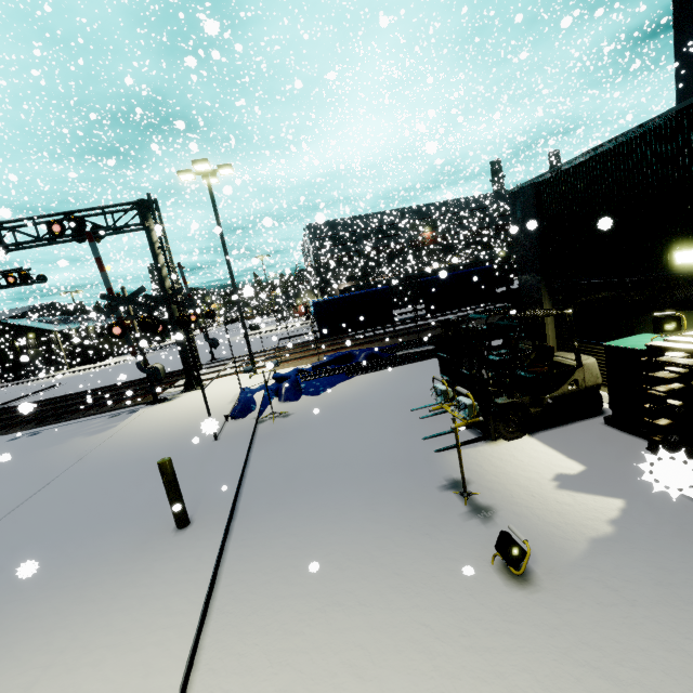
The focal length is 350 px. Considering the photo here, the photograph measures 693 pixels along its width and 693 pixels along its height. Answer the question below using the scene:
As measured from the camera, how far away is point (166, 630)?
148 inches

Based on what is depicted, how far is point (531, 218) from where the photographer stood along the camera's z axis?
28.9 feet

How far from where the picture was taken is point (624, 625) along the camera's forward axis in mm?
3072

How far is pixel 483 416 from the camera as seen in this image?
21.7 ft

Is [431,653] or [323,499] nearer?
[431,653]

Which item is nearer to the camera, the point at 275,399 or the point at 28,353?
the point at 275,399

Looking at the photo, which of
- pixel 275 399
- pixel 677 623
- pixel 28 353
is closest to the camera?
pixel 677 623

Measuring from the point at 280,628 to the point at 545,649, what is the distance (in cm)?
254

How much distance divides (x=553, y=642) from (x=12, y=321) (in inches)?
2460

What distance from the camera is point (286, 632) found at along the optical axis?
3.63 m

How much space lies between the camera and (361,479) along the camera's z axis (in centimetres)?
626

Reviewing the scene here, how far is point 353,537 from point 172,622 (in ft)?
7.49

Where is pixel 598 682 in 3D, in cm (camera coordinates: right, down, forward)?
(197, 263, 271)

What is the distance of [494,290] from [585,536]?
16.0m

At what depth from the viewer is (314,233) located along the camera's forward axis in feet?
188

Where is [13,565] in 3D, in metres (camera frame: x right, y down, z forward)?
(-5.27, 3.47, 5.48)

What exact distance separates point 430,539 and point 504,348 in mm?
5829

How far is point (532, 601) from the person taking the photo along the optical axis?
3439 millimetres

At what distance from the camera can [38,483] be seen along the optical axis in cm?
862

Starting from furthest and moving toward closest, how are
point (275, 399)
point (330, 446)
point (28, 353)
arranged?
point (28, 353), point (275, 399), point (330, 446)

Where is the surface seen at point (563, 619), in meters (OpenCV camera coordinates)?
(2.02, 2.54, 3.22)

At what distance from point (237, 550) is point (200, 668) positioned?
5.30 ft

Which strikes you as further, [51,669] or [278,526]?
[278,526]
